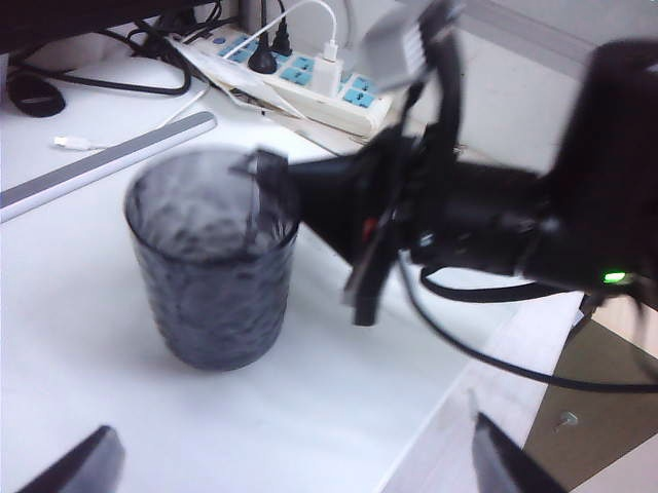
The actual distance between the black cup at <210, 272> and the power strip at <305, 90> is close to 42.8 cm.
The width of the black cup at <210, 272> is 7.2 cm.
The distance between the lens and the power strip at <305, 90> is 57.3 cm.
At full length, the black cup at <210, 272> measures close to 12.3 cm.
